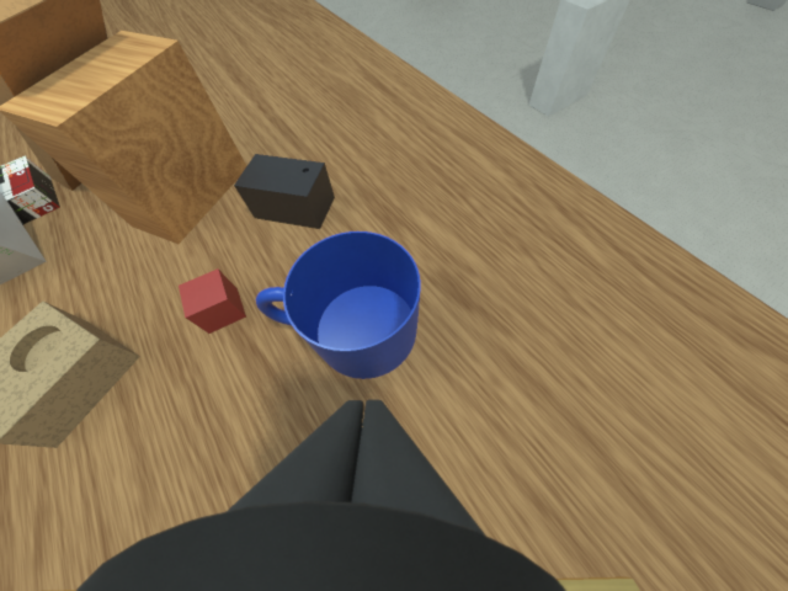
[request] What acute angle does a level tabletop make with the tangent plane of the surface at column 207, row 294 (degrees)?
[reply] 0°
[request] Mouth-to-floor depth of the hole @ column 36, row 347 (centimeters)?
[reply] 1cm
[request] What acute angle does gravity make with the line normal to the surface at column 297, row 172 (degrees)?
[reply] 1°
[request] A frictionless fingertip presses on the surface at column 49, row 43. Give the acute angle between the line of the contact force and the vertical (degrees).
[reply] 49°
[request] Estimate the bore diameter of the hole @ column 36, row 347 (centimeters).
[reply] 4cm
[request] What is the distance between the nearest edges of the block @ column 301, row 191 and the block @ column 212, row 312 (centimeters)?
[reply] 8cm
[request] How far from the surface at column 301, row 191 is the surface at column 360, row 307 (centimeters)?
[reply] 12cm
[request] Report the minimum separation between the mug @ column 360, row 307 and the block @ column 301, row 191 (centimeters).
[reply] 8cm
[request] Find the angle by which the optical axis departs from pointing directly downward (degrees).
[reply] 29°
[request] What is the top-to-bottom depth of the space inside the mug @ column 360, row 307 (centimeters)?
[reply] 7cm
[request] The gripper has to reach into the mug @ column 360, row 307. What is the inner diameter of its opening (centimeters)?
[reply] 8cm
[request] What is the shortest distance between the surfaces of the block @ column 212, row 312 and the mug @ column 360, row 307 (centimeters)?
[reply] 3cm
